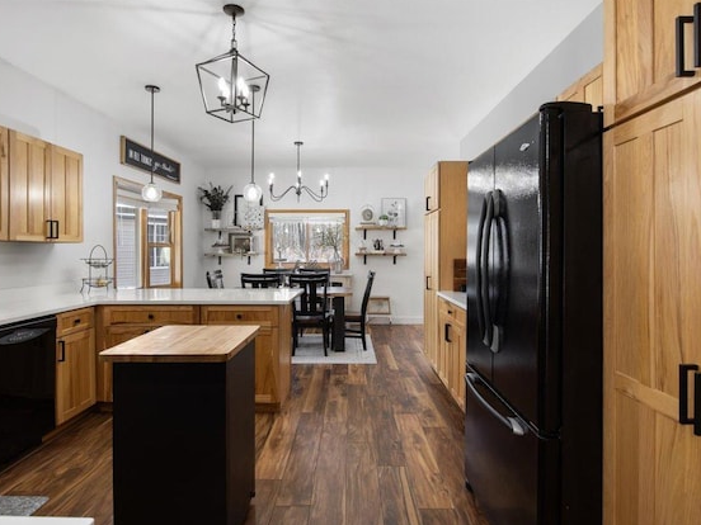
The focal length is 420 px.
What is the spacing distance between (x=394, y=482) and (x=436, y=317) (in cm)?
197

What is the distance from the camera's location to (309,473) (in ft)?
7.98

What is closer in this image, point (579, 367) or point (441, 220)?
point (579, 367)

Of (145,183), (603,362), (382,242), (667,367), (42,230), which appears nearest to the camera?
(667,367)

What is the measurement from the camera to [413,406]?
352 centimetres

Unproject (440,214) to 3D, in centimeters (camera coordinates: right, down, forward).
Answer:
(85, -46, 403)

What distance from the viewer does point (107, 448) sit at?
2764 mm

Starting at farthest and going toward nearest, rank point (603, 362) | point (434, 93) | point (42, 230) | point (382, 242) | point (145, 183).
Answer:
point (382, 242) → point (145, 183) → point (434, 93) → point (42, 230) → point (603, 362)

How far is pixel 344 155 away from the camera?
6619 millimetres

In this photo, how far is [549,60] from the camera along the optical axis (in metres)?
3.18

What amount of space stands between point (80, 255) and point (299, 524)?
3.48 meters

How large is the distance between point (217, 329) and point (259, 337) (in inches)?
45.2

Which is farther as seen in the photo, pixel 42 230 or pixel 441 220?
pixel 441 220

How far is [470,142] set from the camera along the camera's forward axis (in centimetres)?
519

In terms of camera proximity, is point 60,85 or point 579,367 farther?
point 60,85

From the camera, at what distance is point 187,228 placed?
6750 mm

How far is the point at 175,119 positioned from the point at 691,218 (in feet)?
16.2

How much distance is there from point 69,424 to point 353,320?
350cm

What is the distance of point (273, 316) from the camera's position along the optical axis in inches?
131

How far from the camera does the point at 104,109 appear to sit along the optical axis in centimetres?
430

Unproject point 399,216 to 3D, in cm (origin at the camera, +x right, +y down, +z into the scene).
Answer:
(87, -83, 753)

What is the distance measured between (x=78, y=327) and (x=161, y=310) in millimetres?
584

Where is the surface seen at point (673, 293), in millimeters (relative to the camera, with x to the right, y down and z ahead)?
(853, 82, 1119)
